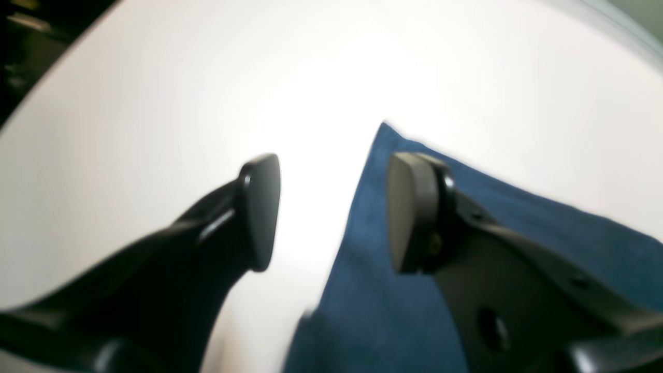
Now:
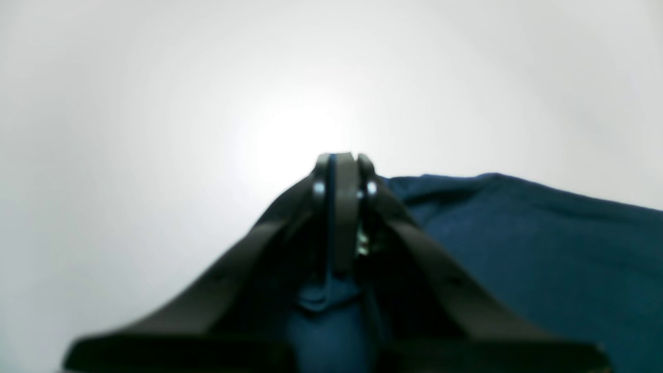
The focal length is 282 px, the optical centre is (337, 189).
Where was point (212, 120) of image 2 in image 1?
[338, 113]
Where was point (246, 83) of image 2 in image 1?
[356, 99]
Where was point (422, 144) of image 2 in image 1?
[442, 141]
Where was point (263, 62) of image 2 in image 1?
[365, 90]
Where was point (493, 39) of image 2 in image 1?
[488, 97]
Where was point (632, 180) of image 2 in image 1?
[556, 177]
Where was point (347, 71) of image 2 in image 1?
[407, 101]
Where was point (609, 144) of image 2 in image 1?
[546, 158]
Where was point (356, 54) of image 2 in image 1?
[412, 94]
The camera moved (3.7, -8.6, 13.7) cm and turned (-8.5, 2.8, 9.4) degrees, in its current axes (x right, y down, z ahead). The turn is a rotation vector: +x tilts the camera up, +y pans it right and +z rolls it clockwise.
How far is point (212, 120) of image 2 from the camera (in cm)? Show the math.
Same point in image 1: (338, 113)
Lens distortion: small
Without the rotation = (338, 113) rotated by (8.5, -2.8, -9.4) degrees = (307, 68)
Parallax in x = 307 - 212 = 95 px
Pixels from centre = 307 - 337 = -30 px
Depth = (focal length * move right - pixels from centre * move ahead) / parallax = (282 * 3.7 - (-30) * 13.7) / 95 = (1043.4 - (-411)) / 95 = 1454.4 / 95 = 15.3 cm
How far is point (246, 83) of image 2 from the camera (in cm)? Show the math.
Same point in image 1: (356, 99)
Lens distortion: small
Without the rotation = (356, 99) rotated by (8.5, -2.8, -9.4) degrees = (324, 50)
Parallax in x = 324 - 246 = 78 px
Pixels from centre = 324 - 337 = -13 px
Depth = (focal length * move right - pixels from centre * move ahead) / parallax = (282 * 3.7 - (-13) * 13.7) / 78 = (1043.4 - (-178.1)) / 78 = 1221.5 / 78 = 15.7 cm
